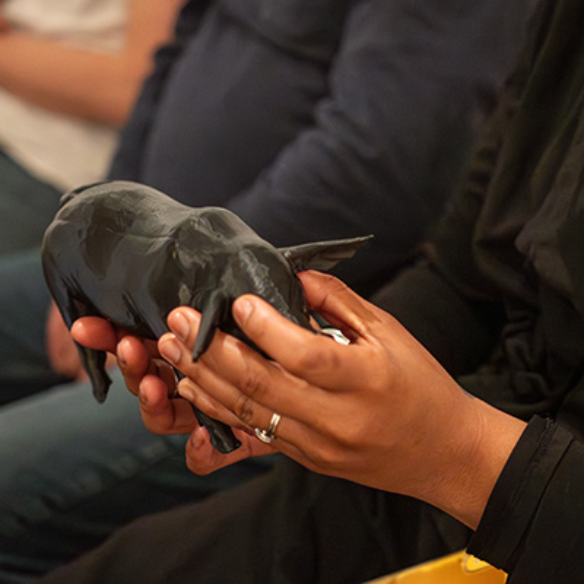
Q1. closer to camera: the spot at 520,305 or the black clay sculpture @ 168,269?
A1. Going with the black clay sculpture @ 168,269.

Q2. How far away from the viewer does the spot at 516,324 sit?
A2. Its depth is about 0.706 m.

Q3. Depth to the spot at 405,479, please.
A3. Approximately 0.592 m.

Q4. Looking at this photo, what's the depth of the spot at 554,359?
A4. Roughly 0.663 m from the viewpoint.

Q5. If you measured straight from the black clay sculpture @ 168,269 to the spot at 516,324 with a ruler, what would you get?
A5. 0.250 m

Q6. So how far is the spot at 405,479 from the spot at 554,359?
A6. That's roughly 0.132 m.

